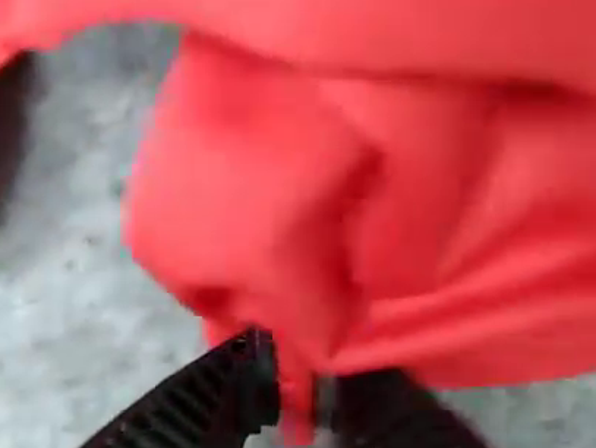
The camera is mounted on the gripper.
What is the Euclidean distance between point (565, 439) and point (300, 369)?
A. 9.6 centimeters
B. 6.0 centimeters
B. 6.0 centimeters
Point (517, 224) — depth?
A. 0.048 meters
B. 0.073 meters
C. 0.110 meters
C. 0.110 meters
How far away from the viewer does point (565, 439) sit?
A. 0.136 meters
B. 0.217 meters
A. 0.136 meters
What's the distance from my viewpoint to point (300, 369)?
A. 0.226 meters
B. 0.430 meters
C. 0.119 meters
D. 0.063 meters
C. 0.119 meters
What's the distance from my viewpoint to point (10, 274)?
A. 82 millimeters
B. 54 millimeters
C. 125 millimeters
C. 125 millimeters
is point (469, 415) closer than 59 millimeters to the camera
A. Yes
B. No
B. No
